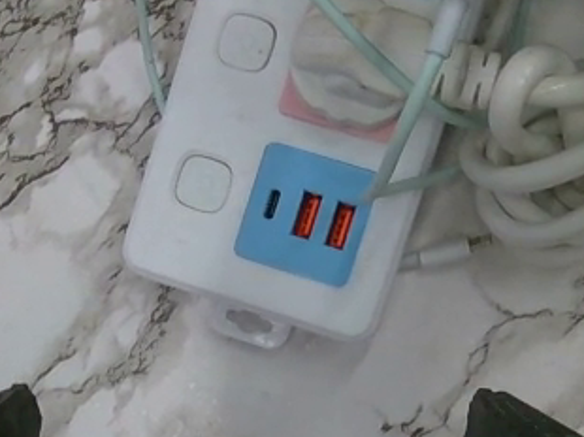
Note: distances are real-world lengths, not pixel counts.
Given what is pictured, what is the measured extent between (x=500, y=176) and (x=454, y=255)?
51mm

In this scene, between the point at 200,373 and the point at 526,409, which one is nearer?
the point at 526,409

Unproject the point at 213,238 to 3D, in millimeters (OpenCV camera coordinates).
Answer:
(-22, 6, 212)

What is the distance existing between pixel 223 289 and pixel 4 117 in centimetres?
10.9

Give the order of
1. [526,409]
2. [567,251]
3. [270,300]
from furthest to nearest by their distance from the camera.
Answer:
[567,251], [270,300], [526,409]

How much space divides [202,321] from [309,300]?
53 millimetres

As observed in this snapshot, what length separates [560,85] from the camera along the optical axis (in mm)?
172

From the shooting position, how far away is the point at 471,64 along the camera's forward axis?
0.177m

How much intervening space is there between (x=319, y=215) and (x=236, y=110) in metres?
0.038

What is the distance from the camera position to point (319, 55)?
194 millimetres

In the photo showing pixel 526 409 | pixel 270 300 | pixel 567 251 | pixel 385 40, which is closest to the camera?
pixel 526 409

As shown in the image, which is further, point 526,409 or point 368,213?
point 368,213

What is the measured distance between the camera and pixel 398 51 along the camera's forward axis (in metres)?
0.188

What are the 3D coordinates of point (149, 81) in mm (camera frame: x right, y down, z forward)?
(-48, -45, 255)

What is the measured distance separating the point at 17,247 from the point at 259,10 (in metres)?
0.117

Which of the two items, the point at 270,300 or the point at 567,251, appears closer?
the point at 270,300

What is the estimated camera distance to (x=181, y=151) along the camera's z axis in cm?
21.6

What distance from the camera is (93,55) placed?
0.259 meters

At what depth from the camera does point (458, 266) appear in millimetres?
237

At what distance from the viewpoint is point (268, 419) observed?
240 mm

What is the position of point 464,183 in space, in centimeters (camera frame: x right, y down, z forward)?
(5.4, -1.0, 23.6)

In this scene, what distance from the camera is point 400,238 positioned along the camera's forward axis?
206 millimetres
